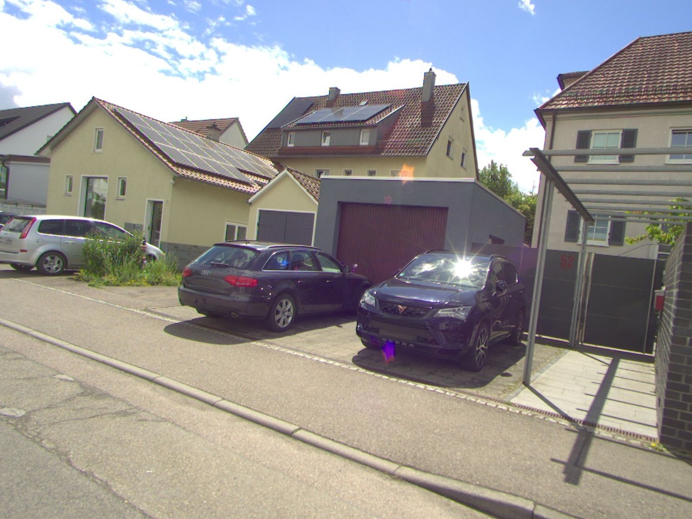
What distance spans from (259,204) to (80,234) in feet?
16.3

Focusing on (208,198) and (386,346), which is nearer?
(386,346)

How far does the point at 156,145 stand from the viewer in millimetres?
17817

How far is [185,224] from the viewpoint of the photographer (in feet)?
58.3

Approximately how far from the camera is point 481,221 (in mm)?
10967

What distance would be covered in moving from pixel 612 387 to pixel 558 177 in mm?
2818

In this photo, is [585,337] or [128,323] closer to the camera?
[128,323]

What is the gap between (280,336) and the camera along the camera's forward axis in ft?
24.0

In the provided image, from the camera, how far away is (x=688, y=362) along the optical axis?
3749 mm

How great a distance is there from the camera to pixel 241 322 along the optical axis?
8154mm

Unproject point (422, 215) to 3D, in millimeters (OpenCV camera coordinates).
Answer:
(1956, -1076, 11203)

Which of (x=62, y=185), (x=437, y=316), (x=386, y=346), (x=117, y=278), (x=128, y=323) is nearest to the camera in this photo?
(x=437, y=316)

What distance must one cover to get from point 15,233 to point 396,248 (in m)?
9.66

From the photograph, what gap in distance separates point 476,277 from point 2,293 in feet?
30.7

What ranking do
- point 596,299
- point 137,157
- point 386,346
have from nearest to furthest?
point 386,346 < point 596,299 < point 137,157

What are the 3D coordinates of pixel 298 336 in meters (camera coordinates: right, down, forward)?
(-0.78, 1.23, 7.44)

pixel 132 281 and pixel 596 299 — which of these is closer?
pixel 596 299

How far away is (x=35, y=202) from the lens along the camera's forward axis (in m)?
26.4

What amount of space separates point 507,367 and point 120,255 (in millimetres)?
10568

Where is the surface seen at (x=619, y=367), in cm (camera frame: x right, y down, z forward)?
(461, 175, 718)

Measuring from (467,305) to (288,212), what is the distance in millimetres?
9176

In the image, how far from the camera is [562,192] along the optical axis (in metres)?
6.27

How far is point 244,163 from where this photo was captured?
23.1 metres
